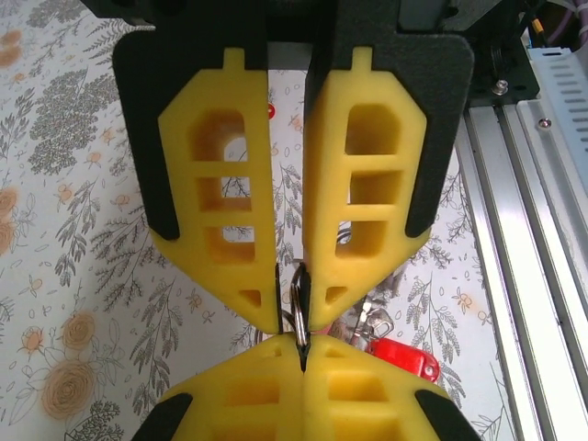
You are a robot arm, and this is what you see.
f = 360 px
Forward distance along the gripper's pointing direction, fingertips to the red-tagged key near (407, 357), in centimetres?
about 9.9 cm
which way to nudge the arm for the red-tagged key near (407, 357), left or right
right
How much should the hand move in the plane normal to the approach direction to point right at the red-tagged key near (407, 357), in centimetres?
6.9 cm right / 10.7 cm down
